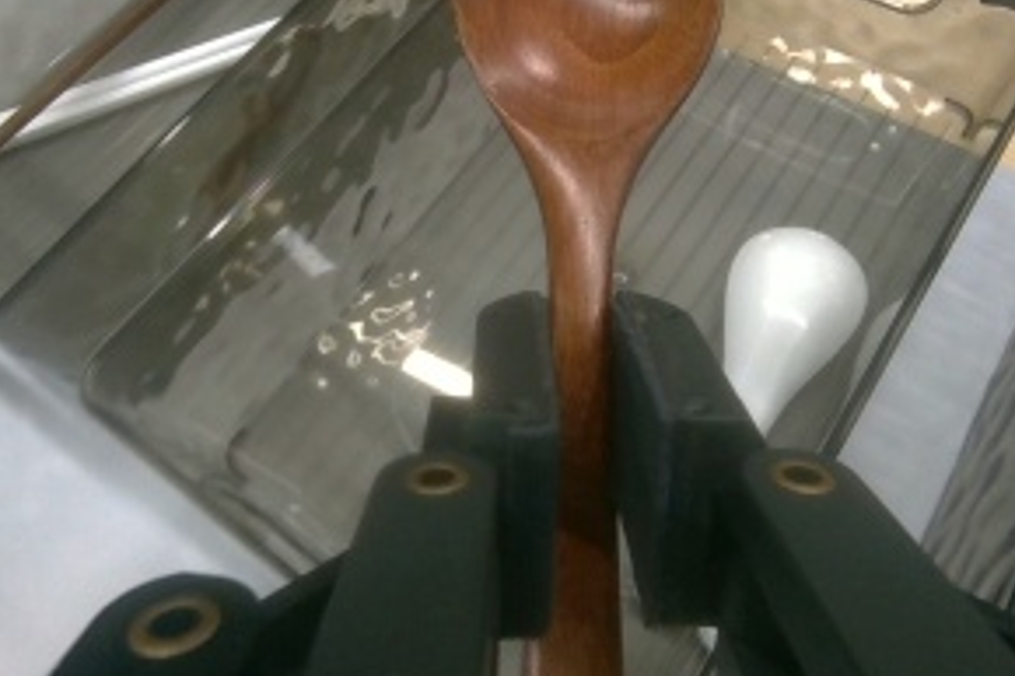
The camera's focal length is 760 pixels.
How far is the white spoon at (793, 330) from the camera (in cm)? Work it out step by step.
Physical size ≈ 4.1 cm
Opposite edges: (729, 275), (829, 362)
Apparent size = √((829 - 729)² + (362 - 275)²) = 133 px
Depth = focal length × physical size / apparent size = 760 × 4.1 / 133 = 23.4 cm
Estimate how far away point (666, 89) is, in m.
0.088
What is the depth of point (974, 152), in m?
0.269
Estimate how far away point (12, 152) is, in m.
0.309
